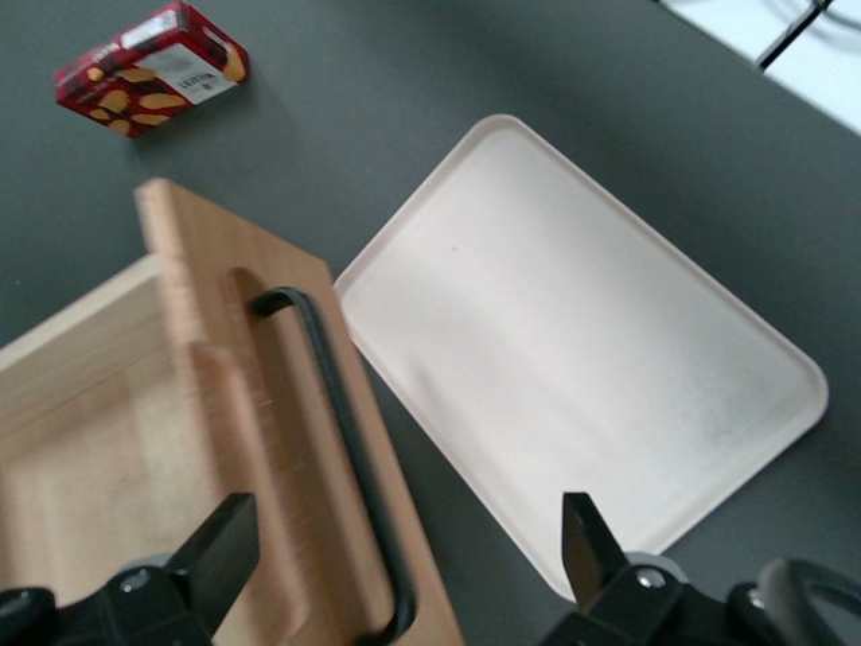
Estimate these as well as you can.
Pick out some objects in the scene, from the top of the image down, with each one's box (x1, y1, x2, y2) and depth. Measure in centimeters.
small red box: [54, 1, 249, 137]; 60.8 cm
white rectangular tray: [336, 116, 827, 599]; 46.8 cm
wooden drawer: [0, 179, 461, 646]; 35.6 cm

